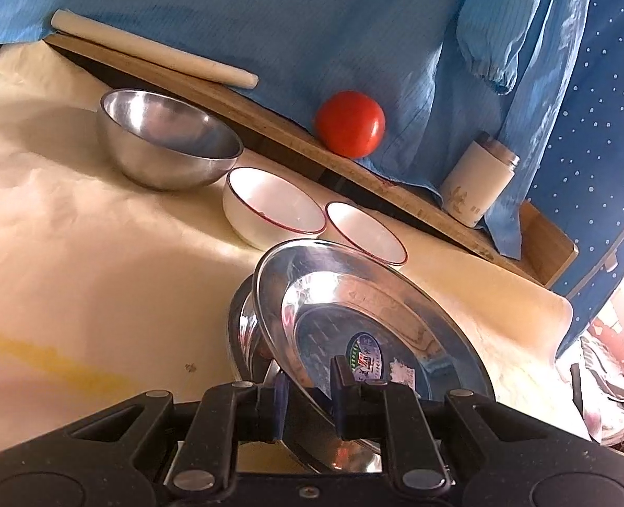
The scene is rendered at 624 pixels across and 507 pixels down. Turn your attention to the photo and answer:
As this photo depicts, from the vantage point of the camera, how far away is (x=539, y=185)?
0.510 m

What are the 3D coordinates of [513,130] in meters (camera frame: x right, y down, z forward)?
(0.253, -0.157, 0.427)

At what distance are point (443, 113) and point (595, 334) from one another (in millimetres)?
2513

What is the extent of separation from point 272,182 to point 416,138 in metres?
0.205

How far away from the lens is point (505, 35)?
0.271 metres

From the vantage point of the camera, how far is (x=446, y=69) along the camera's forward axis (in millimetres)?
409

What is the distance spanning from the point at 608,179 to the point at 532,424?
1.944 ft

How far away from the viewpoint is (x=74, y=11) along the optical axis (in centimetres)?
28.6

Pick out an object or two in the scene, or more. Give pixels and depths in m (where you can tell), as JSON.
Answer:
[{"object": "shiny steel plate", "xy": [373, 332]}, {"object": "cream-covered desk", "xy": [44, 254], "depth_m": 0.175}]

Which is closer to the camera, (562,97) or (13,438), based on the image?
(13,438)

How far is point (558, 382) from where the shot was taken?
0.406m

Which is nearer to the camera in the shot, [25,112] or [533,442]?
[533,442]

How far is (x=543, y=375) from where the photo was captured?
39.5 cm

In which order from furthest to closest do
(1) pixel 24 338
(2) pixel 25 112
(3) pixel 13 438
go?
(2) pixel 25 112 → (1) pixel 24 338 → (3) pixel 13 438

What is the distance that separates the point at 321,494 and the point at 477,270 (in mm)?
422

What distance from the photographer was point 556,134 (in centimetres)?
45.5

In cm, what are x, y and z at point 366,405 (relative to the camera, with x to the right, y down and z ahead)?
(1.5, 4.0, 9.7)

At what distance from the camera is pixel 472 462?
66mm
